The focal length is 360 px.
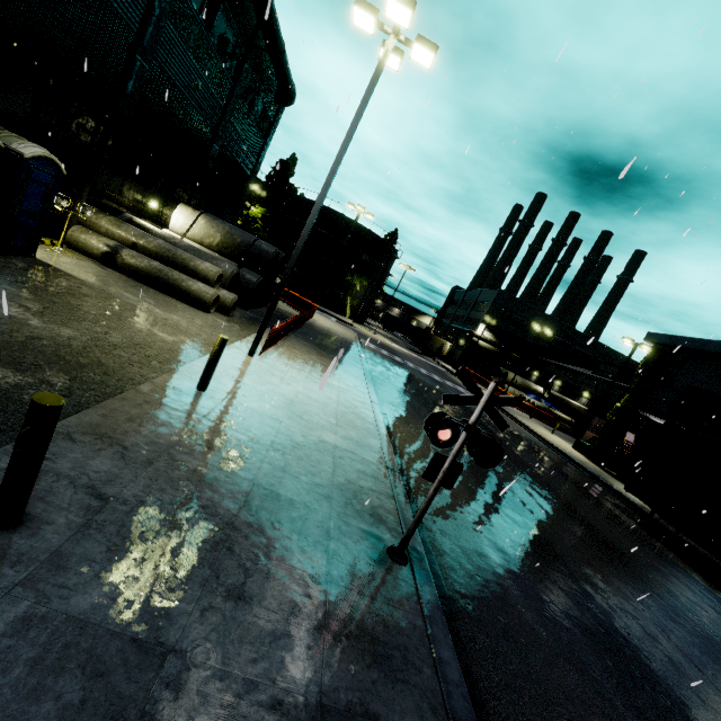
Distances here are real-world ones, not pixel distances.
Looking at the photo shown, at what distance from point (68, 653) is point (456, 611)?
4.54m

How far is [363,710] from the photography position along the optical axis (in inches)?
118

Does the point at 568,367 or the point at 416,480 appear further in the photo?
the point at 568,367

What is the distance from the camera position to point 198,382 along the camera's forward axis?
721 cm

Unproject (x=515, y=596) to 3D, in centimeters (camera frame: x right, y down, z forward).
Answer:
(263, 401, 613)

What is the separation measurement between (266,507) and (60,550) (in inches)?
87.4

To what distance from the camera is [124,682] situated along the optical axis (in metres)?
2.45

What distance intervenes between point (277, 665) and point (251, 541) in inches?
53.2

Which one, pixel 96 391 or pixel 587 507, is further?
pixel 587 507

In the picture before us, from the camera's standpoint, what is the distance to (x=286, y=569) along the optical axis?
4.01m

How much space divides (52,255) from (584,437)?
48787mm

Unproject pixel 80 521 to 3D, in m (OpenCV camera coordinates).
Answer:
(-2.64, 1.52, 3.40)

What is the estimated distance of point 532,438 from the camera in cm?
2597

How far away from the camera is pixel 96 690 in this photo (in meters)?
2.35

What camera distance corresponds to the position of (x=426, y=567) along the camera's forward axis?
5.22 metres

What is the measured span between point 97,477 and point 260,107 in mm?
29198

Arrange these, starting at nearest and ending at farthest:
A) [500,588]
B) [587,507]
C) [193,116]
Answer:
1. [500,588]
2. [587,507]
3. [193,116]

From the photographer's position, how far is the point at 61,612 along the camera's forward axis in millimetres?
2658

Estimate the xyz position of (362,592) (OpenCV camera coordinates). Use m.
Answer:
(0.02, 2.71, 4.23)

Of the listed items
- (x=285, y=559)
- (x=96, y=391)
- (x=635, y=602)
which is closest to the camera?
(x=285, y=559)

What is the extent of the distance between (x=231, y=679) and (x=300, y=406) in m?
6.46

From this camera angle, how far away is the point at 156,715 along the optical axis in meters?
2.37

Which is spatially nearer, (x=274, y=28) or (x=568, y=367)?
(x=274, y=28)
